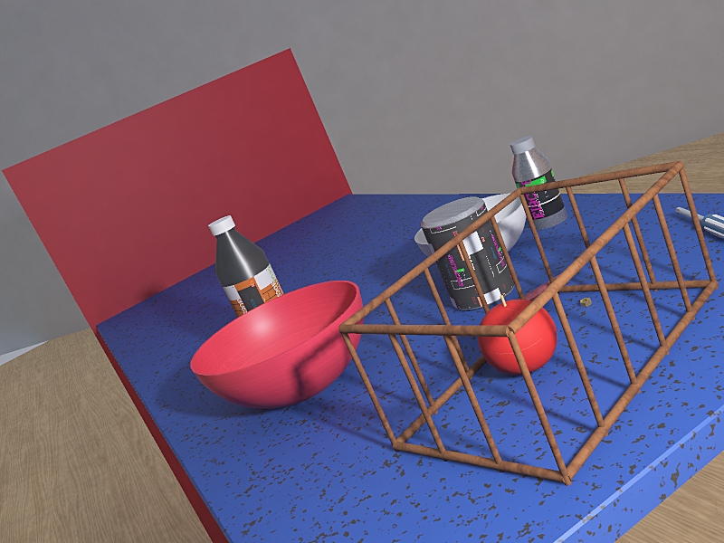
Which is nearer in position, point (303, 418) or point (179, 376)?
point (303, 418)

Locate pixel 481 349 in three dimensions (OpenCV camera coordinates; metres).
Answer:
(0.104, 0.068, 0.634)

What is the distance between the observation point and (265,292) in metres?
0.900

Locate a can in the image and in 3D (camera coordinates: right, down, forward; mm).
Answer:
(478, 252), at (124, -21, 784)

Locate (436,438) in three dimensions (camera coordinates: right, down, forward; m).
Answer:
(0.057, 0.127, 0.559)

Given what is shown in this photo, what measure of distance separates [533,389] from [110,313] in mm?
1276

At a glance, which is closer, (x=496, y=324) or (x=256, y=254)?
(x=496, y=324)

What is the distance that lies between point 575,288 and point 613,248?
10.5 cm

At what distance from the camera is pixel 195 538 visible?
1.821m

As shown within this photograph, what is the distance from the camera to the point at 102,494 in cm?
227.7

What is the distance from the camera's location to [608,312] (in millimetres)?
528

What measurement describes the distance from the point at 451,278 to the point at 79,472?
2.131m

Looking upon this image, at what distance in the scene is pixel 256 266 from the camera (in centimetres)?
89.3

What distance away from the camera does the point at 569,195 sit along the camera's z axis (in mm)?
695

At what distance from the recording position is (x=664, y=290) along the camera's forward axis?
678 millimetres

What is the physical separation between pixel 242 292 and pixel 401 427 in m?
0.329

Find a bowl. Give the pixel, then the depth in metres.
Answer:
[276,337], 0.883 metres

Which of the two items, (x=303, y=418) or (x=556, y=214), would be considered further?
(x=556, y=214)

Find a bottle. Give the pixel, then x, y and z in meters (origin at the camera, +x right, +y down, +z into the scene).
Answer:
(537, 173), at (0.225, -0.126, 0.942)

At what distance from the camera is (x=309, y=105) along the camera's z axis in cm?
171.0
